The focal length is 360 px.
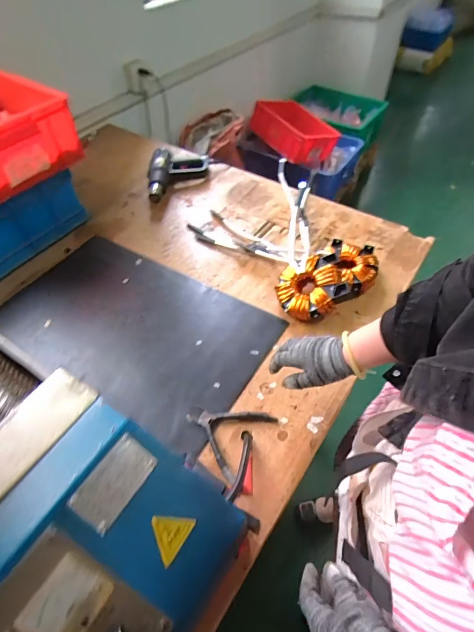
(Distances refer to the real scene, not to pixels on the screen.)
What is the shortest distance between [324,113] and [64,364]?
2.234 metres

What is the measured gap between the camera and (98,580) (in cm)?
34.8

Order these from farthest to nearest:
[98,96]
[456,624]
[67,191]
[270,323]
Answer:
[98,96], [67,191], [270,323], [456,624]

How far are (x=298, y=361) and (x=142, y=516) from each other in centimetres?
28.2

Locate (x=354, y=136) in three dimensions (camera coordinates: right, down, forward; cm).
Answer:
(67.7, -103.3, 207.2)

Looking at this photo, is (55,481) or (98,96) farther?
(98,96)

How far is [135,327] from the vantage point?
76.8cm

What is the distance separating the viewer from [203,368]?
2.301 feet

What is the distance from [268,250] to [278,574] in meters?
0.975

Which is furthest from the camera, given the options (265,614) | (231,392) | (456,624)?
(265,614)

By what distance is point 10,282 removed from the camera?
83.8 cm

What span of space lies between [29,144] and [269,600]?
1353 millimetres

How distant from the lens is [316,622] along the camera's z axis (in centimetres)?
36.4

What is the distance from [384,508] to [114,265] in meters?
0.758

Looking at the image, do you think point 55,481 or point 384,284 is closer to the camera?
point 55,481

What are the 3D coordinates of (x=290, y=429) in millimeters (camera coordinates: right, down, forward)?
(92, 197, 623)

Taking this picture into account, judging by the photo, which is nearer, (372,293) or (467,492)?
(467,492)

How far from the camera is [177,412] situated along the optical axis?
0.653 meters

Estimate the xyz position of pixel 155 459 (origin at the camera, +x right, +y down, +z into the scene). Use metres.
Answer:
(-0.092, 0.161, 0.404)

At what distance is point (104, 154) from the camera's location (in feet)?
3.933

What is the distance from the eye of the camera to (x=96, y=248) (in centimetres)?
93.4

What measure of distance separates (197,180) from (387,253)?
23.13 inches

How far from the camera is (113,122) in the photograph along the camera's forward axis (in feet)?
4.466
